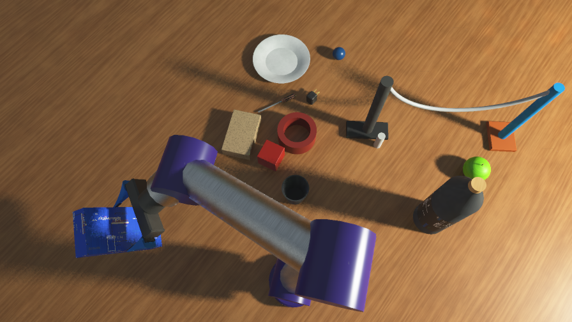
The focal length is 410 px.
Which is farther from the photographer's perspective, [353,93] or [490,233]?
[353,93]

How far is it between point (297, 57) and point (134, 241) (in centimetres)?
74.2

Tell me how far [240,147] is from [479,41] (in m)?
0.832

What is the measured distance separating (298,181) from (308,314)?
1.111ft

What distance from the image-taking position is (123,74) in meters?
1.277

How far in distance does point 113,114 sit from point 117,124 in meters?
0.040

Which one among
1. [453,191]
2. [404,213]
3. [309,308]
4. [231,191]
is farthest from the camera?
[404,213]

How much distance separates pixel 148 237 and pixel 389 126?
74.5cm

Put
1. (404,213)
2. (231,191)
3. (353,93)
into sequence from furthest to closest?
(353,93) > (404,213) > (231,191)

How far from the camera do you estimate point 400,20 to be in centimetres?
133.6

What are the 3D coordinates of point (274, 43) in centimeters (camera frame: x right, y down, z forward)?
(-3.7, -37.2, 129.7)

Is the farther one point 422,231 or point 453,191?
point 422,231

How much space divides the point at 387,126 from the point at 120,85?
81.9 cm

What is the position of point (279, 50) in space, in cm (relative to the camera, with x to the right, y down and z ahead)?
(-1.9, -34.9, 129.6)

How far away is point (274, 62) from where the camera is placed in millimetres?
1281

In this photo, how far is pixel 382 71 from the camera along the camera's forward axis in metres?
1.270

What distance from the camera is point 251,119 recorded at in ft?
3.859

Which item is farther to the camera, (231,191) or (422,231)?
(422,231)

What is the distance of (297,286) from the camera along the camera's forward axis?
0.554m

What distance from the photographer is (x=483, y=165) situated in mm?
1090

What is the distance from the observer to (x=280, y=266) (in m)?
0.911

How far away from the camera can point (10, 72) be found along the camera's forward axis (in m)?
1.284

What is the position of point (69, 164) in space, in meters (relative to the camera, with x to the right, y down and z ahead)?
(-0.622, 0.010, 1.174)
